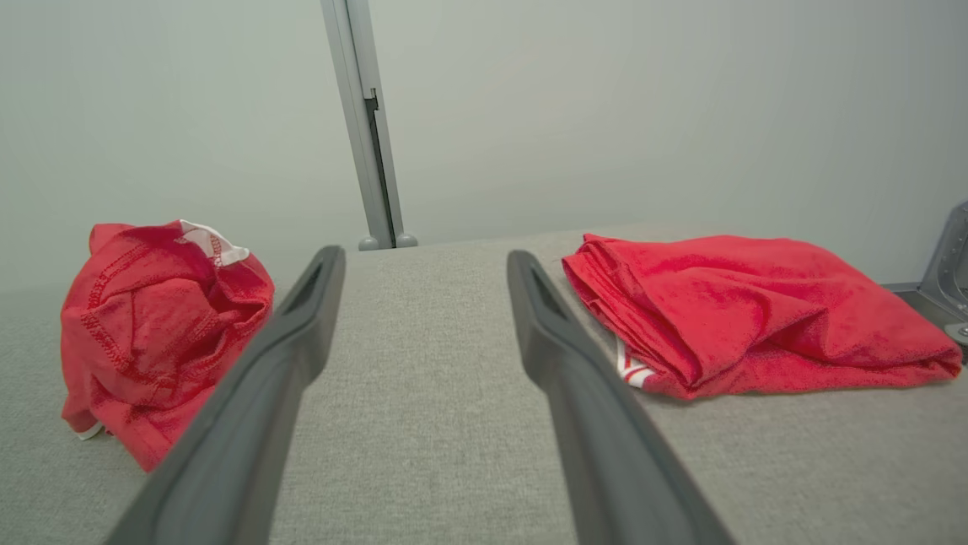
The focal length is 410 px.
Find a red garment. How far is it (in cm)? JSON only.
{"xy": [170, 297], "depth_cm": 21.9}
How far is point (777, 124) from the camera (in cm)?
62.5
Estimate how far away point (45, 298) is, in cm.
46.1
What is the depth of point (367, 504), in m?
0.20
